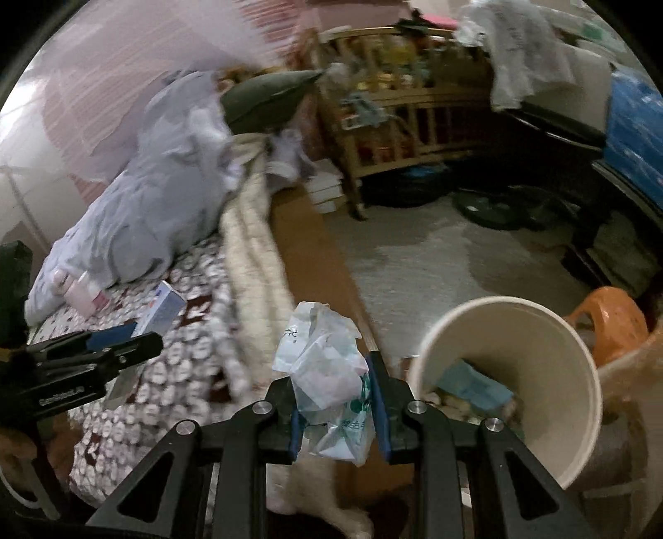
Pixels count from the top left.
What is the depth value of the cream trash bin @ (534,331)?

28.0 cm

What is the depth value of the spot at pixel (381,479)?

13.7 cm

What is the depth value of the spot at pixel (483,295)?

71.7 cm

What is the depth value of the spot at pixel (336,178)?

104.0 cm

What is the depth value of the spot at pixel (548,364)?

27.1 cm

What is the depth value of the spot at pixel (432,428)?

6.4 cm

